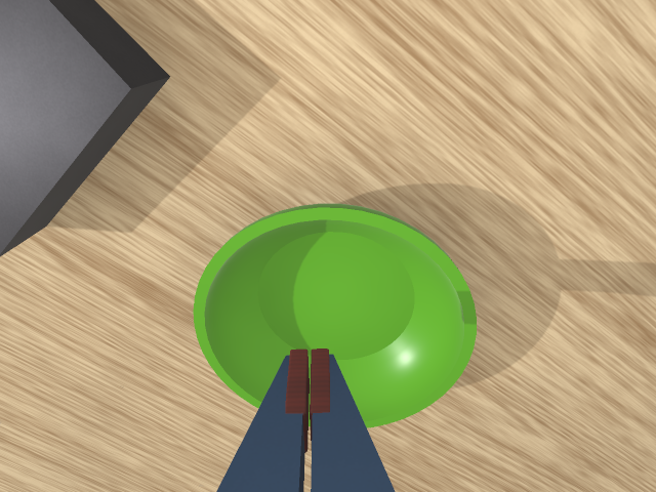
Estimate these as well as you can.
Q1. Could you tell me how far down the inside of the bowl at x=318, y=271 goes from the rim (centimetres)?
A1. 2.2

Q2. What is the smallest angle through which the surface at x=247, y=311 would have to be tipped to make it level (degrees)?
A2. 40

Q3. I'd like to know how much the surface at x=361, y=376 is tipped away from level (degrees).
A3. 42

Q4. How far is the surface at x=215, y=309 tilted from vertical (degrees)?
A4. 24

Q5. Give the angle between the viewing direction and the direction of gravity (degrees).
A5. 29

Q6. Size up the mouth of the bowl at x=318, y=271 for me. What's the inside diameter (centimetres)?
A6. 9.8

